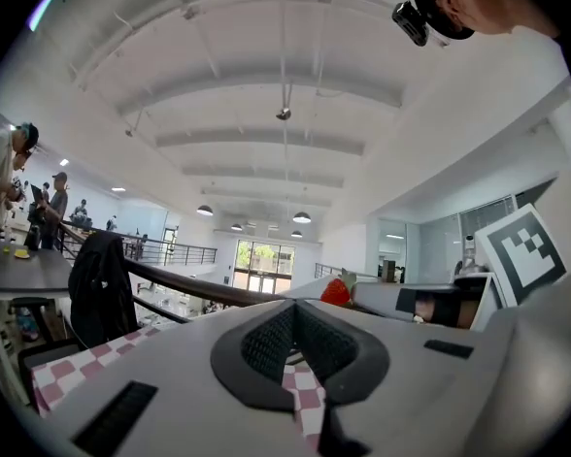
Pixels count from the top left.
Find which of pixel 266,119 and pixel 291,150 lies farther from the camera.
pixel 291,150
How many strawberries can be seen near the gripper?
There is one strawberry.
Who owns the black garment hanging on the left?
The photo can't tell us who owns it.
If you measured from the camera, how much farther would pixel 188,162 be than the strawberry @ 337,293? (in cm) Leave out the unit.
371
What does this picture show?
It shows a wide-angle view from a gripper in a bright, white-walled hall with an arched ceiling, with a red fruit, a checkered cloth and a few people around.
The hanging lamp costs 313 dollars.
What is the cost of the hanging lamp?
313 dollars
